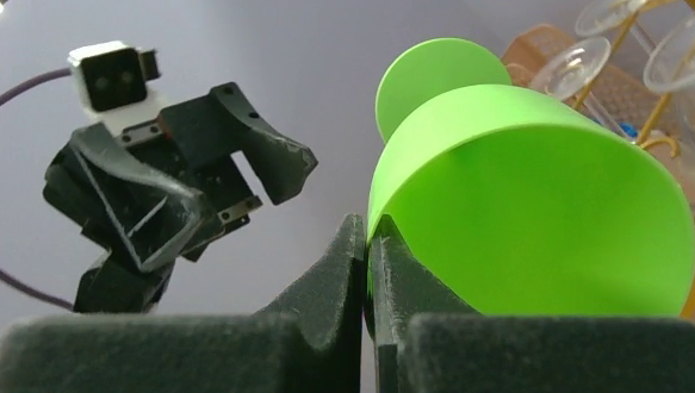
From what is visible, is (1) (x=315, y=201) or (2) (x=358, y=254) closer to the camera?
(2) (x=358, y=254)

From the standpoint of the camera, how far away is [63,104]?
0.803m

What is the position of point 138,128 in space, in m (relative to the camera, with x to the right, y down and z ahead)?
(-0.147, -0.049, 0.370)

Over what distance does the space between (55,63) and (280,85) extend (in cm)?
34.5

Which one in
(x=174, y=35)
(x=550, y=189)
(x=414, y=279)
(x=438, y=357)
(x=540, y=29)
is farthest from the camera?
(x=174, y=35)

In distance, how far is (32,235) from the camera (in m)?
0.800

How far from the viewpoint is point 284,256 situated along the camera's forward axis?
2.921ft

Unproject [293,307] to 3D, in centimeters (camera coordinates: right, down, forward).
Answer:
(-0.8, 1.7, 8.2)

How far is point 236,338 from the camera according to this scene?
0.035 m

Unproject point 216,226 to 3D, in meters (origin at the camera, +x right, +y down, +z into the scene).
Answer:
(-0.088, 0.020, 0.354)

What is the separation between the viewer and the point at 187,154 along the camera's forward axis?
0.368 metres

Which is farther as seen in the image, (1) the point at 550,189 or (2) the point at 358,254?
(1) the point at 550,189

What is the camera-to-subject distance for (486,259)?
17.5 cm

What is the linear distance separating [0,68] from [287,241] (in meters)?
0.509

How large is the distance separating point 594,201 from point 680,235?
28mm

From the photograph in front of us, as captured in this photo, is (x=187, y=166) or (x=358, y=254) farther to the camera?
(x=187, y=166)

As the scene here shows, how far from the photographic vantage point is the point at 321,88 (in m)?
0.894

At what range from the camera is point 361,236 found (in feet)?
0.410

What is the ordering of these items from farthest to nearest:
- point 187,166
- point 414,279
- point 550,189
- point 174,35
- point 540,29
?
point 174,35 > point 540,29 > point 187,166 > point 550,189 > point 414,279

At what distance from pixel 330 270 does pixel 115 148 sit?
0.272 metres

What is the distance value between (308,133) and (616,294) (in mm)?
766

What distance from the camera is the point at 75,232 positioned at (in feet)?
2.667
